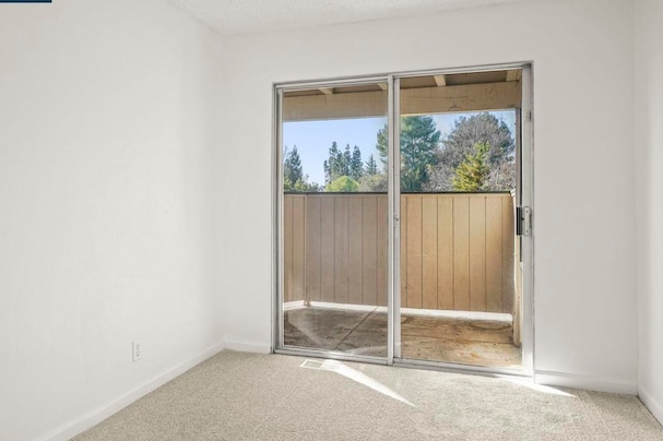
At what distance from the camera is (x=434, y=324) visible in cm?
341

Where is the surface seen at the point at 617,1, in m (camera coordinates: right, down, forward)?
(1.79, -1.37, 2.85)

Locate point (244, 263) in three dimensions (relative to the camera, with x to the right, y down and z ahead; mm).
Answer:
(-702, 347, 3672)

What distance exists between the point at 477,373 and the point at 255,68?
2.83 metres

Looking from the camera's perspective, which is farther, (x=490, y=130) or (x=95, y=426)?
(x=490, y=130)

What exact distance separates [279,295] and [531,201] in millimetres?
2006

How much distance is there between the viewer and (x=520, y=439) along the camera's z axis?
2.28 m

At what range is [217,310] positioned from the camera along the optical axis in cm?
366

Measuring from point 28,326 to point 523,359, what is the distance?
9.54ft

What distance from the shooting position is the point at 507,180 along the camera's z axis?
316 centimetres

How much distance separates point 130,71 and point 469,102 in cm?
223

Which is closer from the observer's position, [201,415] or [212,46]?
[201,415]

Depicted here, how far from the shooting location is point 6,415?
6.49 ft

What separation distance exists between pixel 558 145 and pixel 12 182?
9.96ft

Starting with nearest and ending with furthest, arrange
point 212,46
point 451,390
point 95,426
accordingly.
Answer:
point 95,426, point 451,390, point 212,46

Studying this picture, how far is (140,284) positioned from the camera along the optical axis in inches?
111

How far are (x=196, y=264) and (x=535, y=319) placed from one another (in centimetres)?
240

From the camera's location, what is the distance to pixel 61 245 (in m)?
2.26

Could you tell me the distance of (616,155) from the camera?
9.35 ft

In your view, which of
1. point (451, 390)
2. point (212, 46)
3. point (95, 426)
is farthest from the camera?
point (212, 46)

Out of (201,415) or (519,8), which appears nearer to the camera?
(201,415)

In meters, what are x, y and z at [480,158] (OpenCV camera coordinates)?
(1.04, -0.43, 3.20)

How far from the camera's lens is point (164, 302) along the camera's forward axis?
3.04 meters
